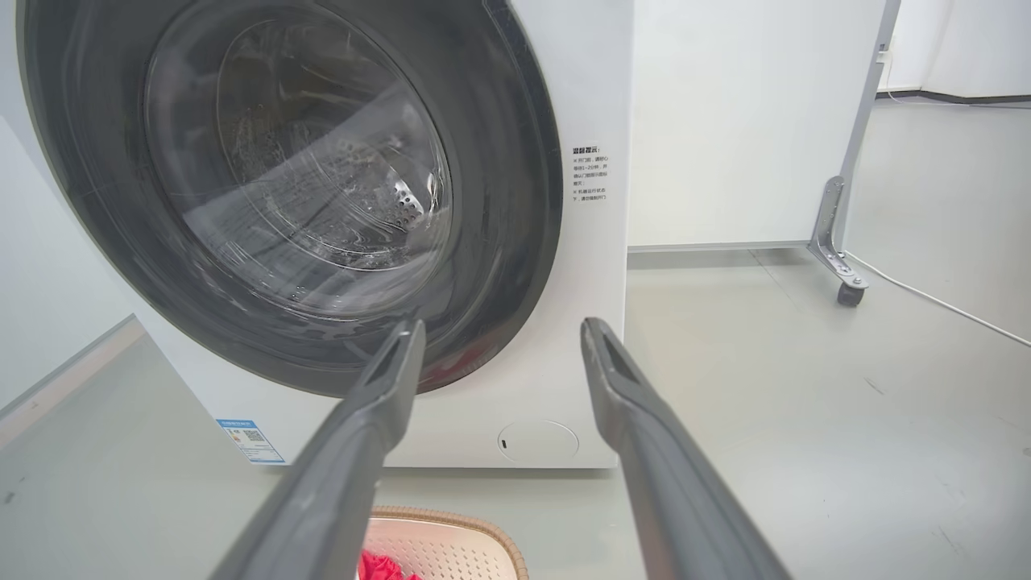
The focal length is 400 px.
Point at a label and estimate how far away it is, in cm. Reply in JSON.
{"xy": [592, 182], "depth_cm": 36.1}
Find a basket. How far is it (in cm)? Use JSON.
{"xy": [445, 546], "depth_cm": 45.6}
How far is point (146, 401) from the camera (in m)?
0.921
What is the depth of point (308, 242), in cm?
47.1
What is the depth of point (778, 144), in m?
0.877
